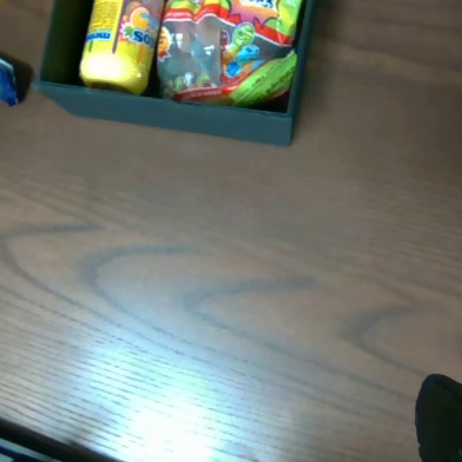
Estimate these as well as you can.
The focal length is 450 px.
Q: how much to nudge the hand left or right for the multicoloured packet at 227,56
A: right by 27 millimeters
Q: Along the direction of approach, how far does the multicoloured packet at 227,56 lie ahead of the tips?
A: 319 millimeters
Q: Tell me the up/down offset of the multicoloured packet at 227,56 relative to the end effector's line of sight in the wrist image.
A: up by 62 millimeters
